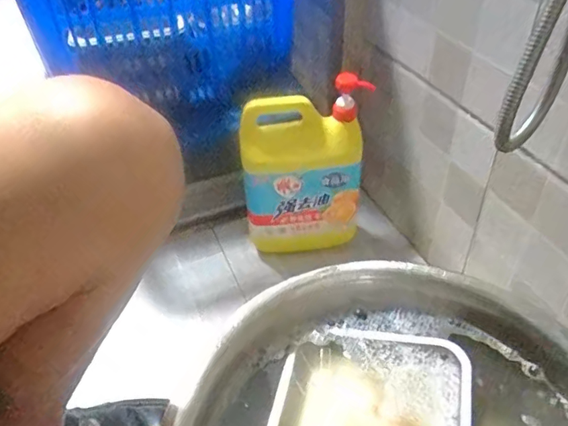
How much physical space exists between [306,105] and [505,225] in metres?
0.313

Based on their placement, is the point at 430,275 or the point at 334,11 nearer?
the point at 430,275

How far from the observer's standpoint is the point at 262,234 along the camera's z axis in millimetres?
901

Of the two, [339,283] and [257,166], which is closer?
[339,283]

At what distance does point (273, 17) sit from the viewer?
83.4 centimetres

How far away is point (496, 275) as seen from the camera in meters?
0.668

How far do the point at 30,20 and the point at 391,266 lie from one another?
0.604 meters

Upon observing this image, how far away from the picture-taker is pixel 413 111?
2.502 ft

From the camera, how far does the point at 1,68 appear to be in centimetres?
187.5

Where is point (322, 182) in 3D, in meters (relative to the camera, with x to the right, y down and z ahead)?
(0.059, -0.046, 0.772)

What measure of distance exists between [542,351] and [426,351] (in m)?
0.127

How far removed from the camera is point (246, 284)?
828 millimetres

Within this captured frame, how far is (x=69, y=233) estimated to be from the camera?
1.204ft

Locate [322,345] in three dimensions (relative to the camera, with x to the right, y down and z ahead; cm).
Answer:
(4.7, 16.2, 62.1)

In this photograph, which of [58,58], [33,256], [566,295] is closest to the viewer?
[33,256]

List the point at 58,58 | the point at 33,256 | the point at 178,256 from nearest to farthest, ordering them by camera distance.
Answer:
the point at 33,256
the point at 58,58
the point at 178,256

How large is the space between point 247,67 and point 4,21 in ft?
4.817

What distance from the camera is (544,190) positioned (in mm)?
566

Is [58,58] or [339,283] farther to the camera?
[58,58]

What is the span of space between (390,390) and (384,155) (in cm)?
40.6

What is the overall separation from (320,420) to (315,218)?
1.052ft

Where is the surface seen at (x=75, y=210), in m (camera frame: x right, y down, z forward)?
(-0.150, -0.002, 0.366)

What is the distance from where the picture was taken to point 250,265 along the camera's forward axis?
853mm
